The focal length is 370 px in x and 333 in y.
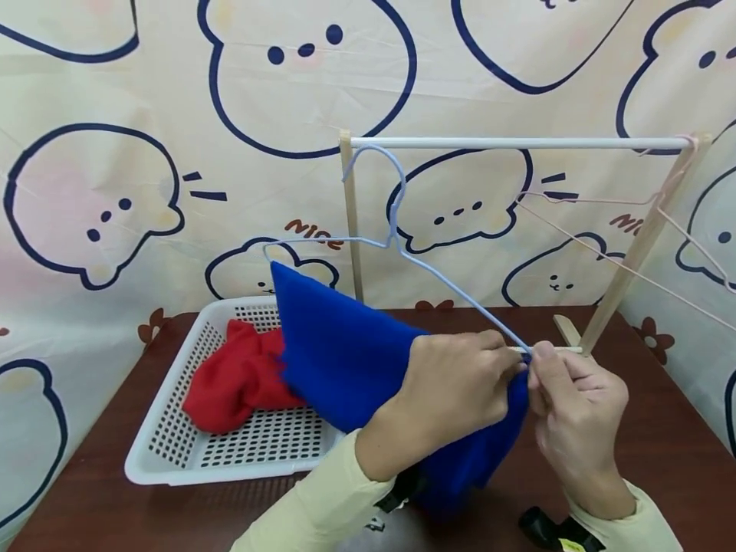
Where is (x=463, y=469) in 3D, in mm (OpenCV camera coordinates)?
(91, 206, 342)

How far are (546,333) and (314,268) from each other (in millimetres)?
510

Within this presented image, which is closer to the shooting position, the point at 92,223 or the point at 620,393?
the point at 620,393

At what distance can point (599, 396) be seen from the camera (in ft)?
0.851

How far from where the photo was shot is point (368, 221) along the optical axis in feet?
2.211

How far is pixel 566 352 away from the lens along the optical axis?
0.922 ft

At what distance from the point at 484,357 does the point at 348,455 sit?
13.9 centimetres

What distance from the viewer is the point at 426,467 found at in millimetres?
315

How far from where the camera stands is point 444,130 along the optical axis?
0.543m

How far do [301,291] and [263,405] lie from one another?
0.868 feet

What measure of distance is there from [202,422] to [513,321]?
622 millimetres

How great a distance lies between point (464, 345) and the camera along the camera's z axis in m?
0.291

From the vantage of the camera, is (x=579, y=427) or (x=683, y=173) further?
(x=683, y=173)

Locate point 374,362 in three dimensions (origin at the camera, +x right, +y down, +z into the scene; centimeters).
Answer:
(0.8, 11.3, 43.5)

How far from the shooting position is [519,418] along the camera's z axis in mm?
350

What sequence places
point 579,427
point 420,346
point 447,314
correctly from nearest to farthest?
point 579,427 < point 420,346 < point 447,314

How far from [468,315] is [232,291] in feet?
1.657

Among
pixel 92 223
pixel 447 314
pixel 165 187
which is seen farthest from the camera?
pixel 447 314

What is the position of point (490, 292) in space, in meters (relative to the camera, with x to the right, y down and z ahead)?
(0.264, 0.040, 0.769)

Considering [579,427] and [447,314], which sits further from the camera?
[447,314]

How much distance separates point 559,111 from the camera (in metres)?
0.536

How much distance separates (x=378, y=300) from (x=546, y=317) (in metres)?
0.384

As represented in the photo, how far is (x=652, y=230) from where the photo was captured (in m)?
0.483
